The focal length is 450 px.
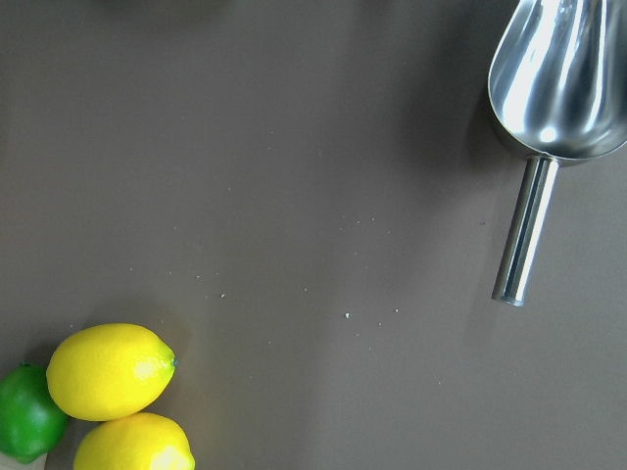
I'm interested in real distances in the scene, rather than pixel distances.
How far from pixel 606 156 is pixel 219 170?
0.28 metres

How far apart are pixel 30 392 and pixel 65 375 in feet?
0.17

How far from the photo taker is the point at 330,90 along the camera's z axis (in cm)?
34.4

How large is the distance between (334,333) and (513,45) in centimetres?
23.8

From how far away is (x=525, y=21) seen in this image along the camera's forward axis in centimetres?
30.2

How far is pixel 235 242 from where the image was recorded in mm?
354

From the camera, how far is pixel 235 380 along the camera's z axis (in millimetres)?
356

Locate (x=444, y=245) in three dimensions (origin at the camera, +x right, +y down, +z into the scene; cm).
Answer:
(9.6, 0.9, 33.7)

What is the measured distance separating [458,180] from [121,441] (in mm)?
300

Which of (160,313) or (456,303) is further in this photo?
(160,313)

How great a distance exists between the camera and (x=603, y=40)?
0.30m

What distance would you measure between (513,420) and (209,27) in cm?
37.7

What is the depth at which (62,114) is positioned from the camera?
368 millimetres

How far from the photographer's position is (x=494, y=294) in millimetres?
285

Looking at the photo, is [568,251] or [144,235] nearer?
[568,251]

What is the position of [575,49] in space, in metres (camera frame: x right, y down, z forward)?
(0.175, -0.123, 0.302)

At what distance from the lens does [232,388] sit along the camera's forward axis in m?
0.36

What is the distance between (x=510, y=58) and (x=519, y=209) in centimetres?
10.2

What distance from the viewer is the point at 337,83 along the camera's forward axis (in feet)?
1.12

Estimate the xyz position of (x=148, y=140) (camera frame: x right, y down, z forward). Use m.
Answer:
(-0.132, -0.074, 0.360)

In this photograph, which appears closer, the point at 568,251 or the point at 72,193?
the point at 568,251
